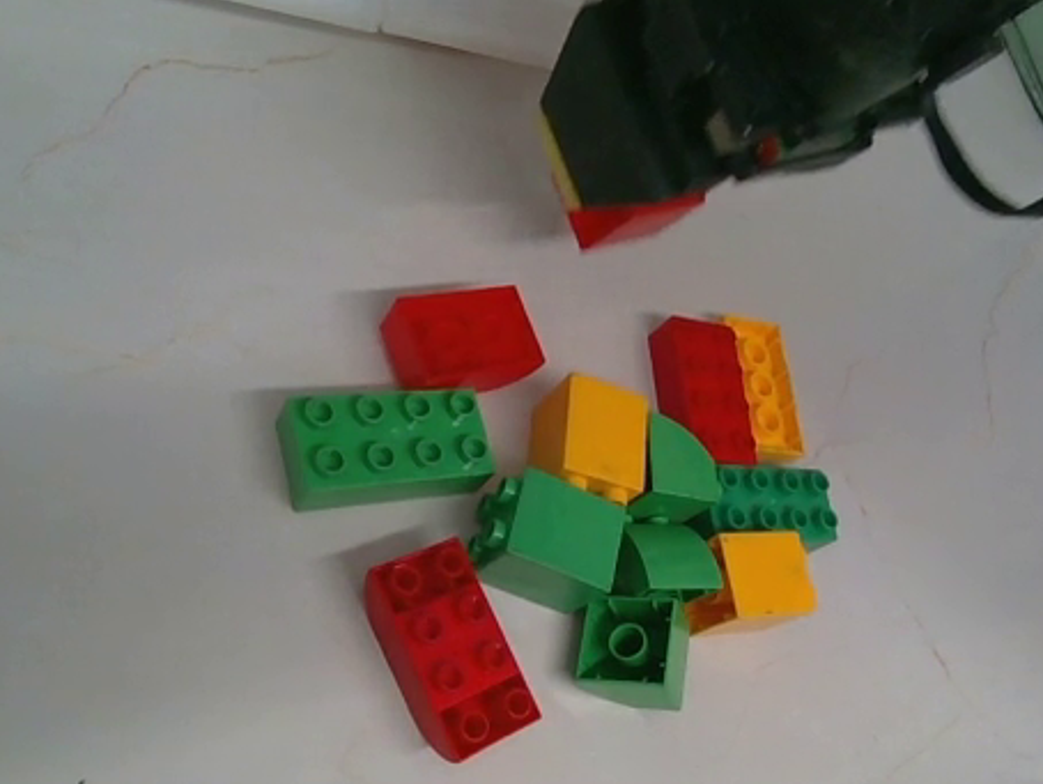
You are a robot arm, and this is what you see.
Suppose the green brick at [354, 449] is moved to where the yellow brick at [589, 426] now sits. Which way does it go in the image, left or right?
right
Suppose the yellow brick at [589, 426] gets carried past the green brick at [354, 449] to its far side. Would it go left or right across the image?
left
